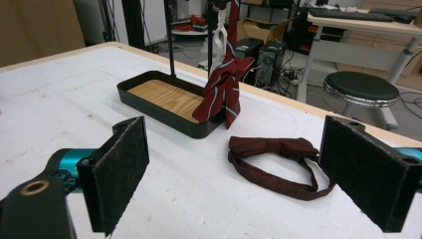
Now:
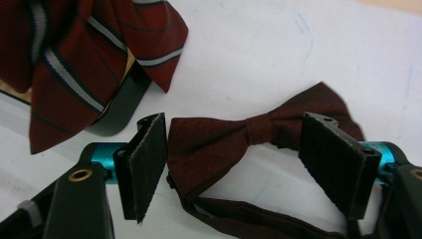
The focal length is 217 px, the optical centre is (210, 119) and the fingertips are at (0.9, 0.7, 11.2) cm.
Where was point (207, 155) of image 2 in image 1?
[248, 146]
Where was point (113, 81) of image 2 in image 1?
[216, 110]
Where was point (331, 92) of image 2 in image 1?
[306, 140]
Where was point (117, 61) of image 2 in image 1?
[221, 102]
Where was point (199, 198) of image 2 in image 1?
[241, 160]
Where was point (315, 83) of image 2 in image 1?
[298, 137]
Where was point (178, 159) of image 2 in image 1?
[235, 146]
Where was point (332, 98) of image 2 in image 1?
[306, 140]
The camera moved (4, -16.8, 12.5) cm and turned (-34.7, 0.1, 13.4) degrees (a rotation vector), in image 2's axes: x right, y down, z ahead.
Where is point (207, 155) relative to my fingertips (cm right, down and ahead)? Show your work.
Match in image 1: (248, 146)
Lens distortion: small
Corrected for the turn = (248, 146) rotated by (34.7, -0.1, -13.4) degrees = (241, -5)
Shift in y = -5 − 155 = -160 px
Pixels from centre = -5 − 119 = -124 px
Depth = (focal length × move down − pixels from centre × move ahead) / shift = (217 × (-16.8) − (-124) × 12.5) / (-160) = (-3645.6 − (-1550)) / (-160) = -2095.6 / (-160) = 13.1 cm
Right of the camera = (x − centre x) × depth / focal length = (207 − 210) × 13.1 / 217 = -0.2 cm
Down from the camera = (y − centre y) × depth / focal length = (155 − 119) × 13.1 / 217 = 2.2 cm
Offset = (right, down, depth) − fingertips = (-0.2, 2.2, 13.1) − (0.9, 0.7, 11.2) = (-1.1, 1.5, 1.9) cm
Between the fingers? no
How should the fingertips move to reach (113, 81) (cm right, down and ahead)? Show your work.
Match in image 1: (216, 110)
Lens distortion: small
Corrected for the turn = (216, 110) rotated by (34.7, -0.1, -13.4) degrees = (196, -45)
Shift in y = -45 − 81 = -126 px
Pixels from centre = -45 − 119 = -164 px
Depth = (focal length × move down − pixels from centre × move ahead) / shift = (217 × (-16.8) − (-164) × 12.5) / (-126) = (-3645.6 − (-2050)) / (-126) = -1595.6 / (-126) = 12.7 cm
Right of the camera = (x − centre x) × depth / focal length = (113 − 210) × 12.7 / 217 = -5.7 cm
Down from the camera = (y − centre y) × depth / focal length = (81 − 119) × 12.7 / 217 = -2.2 cm
Offset = (right, down, depth) − fingertips = (-5.7, -2.2, 12.7) − (0.9, 0.7, 11.2) = (-6.6, -2.9, 1.5) cm
Between the fingers? no
